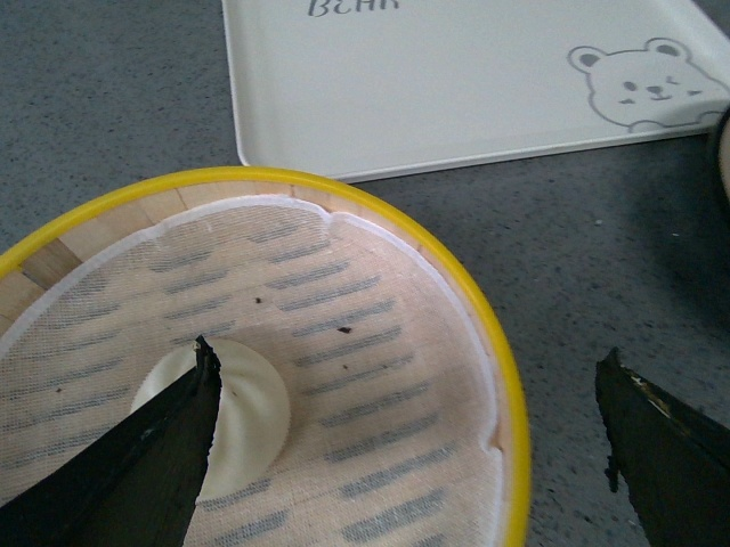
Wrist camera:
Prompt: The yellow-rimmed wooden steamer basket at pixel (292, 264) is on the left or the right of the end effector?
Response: left

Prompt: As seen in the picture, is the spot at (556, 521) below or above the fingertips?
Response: below

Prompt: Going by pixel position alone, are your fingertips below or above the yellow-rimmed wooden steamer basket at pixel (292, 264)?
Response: below

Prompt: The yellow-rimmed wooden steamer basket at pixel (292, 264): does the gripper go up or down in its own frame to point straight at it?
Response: down

